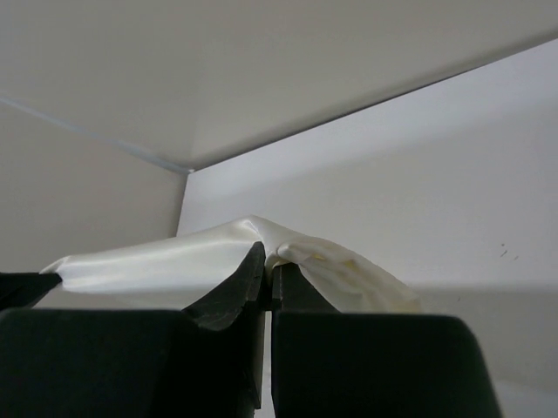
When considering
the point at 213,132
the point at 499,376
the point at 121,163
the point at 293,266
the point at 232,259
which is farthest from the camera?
the point at 121,163

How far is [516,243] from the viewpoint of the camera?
0.427m

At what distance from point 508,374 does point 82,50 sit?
2.518 ft

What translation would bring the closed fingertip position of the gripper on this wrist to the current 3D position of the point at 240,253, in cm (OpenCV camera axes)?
(-2.0, 0.7, 3.7)

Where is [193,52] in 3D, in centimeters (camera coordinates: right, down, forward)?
(-15.1, -25.0, 55.2)

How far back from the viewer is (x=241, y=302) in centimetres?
8.3

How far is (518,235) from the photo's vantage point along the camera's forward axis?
1.405 feet

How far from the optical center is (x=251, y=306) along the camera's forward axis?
0.081m

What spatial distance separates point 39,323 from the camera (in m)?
0.033

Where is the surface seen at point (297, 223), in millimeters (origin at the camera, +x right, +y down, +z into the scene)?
(22, 34, 684)

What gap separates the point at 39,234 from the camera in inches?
29.60

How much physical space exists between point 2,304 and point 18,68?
1.471 feet

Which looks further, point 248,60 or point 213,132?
point 213,132

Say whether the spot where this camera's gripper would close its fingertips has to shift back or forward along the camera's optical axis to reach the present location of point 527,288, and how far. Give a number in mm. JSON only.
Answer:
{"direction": "forward", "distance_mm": 257}

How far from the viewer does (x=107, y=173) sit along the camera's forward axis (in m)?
0.882

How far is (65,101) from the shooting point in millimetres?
717

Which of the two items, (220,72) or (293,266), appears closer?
(293,266)

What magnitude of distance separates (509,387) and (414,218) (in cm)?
24.1

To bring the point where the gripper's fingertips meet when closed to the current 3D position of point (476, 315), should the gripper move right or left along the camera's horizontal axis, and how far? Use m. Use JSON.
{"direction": "right", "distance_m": 0.246}

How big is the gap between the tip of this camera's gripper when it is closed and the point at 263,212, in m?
0.615

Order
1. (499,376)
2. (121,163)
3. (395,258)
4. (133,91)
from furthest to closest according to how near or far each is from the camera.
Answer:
(121,163)
(133,91)
(395,258)
(499,376)

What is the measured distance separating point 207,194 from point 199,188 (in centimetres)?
5.6

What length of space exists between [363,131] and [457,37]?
0.707 ft

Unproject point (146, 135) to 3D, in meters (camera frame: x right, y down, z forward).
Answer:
(-0.345, -0.176, 0.840)

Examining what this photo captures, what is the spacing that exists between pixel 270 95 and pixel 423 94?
0.900 feet

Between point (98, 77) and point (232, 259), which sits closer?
point (232, 259)

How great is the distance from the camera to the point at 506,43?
48.9cm
